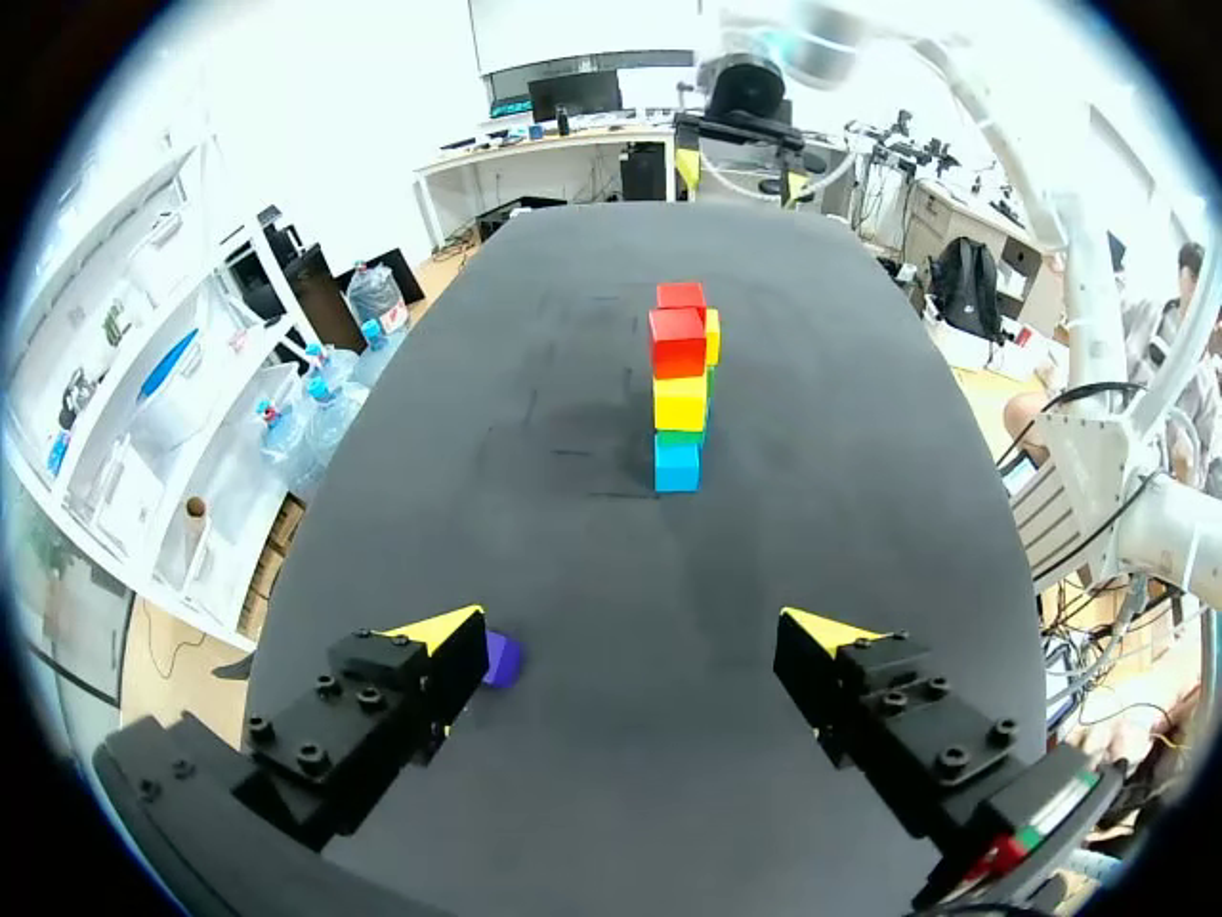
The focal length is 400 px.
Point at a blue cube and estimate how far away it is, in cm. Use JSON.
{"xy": [676, 459], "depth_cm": 27.2}
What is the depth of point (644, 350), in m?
0.39
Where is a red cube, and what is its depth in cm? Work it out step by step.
Pixel: (676, 329)
Edges: (652, 344), (706, 341)
Apparent size = sqrt((706 - 652)^2 + (344 - 341)^2) = 54 px
True size ≈ 3.0 cm
Distance from the camera = focal length * true size / apparent size = 400 * 3.0 / 54 = 22.2 cm
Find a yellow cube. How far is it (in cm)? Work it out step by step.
Pixel: (680, 400)
Edges: (653, 404), (705, 404)
Apparent size = 705 - 653 = 52 px
True size ≈ 3.0 cm
Distance from the camera = focal length * true size / apparent size = 400 * 3.0 / 52 = 23.1 cm
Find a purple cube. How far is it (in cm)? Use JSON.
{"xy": [503, 650], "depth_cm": 20.4}
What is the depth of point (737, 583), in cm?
24.9
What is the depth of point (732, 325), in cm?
40.8
